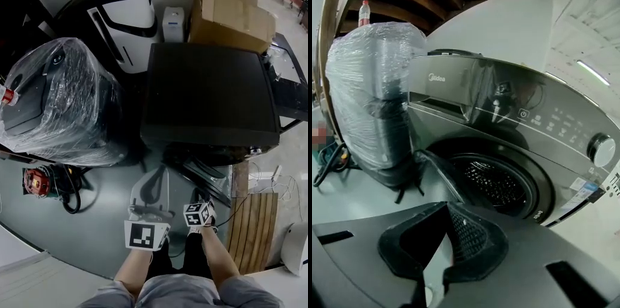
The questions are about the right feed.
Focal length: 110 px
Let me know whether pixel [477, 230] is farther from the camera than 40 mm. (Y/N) Y.
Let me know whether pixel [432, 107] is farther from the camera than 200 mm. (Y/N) Y.
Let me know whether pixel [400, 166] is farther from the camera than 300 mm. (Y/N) Y.
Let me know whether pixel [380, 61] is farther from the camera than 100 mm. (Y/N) Y.
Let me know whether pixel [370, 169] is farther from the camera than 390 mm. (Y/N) Y.
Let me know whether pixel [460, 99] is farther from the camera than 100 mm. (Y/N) Y.
